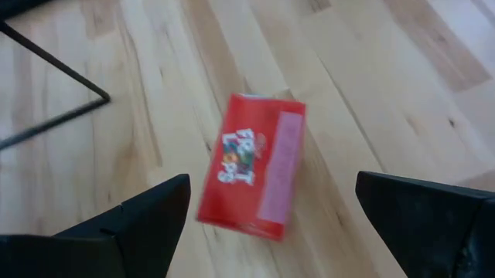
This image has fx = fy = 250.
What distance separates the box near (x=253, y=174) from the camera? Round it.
12 centimeters

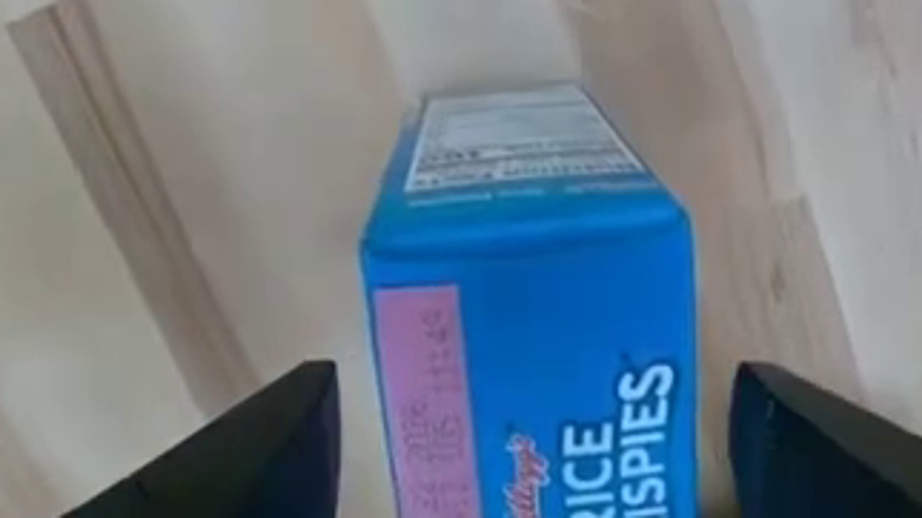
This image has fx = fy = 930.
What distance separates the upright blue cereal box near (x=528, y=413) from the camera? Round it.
12 centimeters

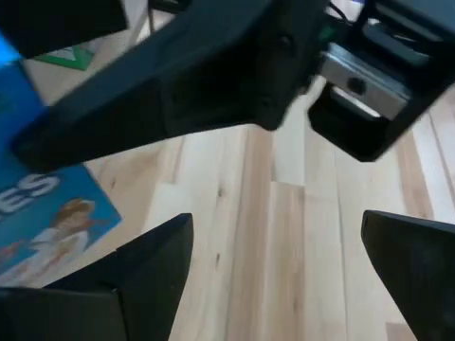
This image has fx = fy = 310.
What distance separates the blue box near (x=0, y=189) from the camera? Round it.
7 centimeters

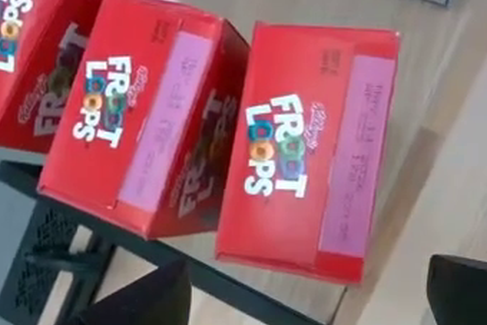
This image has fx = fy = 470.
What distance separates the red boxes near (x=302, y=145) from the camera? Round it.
13 centimeters

